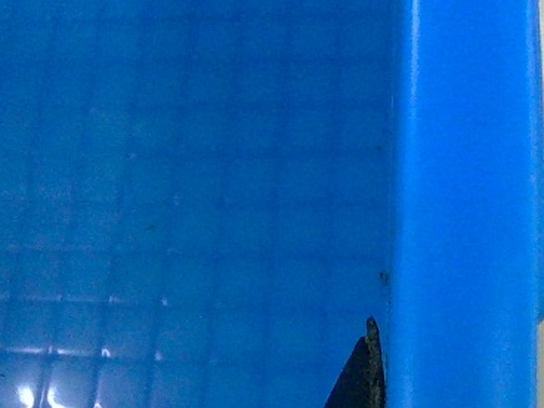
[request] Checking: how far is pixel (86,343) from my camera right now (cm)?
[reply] Looks like 23.2 cm.
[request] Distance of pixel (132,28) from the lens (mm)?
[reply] Pixel (132,28) sits about 273 mm away.
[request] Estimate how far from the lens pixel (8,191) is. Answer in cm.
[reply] I'd estimate 26.2 cm.
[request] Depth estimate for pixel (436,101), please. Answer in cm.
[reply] I'd estimate 6.8 cm.
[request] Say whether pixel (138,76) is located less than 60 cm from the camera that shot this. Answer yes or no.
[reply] yes
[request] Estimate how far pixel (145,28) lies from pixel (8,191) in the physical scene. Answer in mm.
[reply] About 91 mm, straight-line.
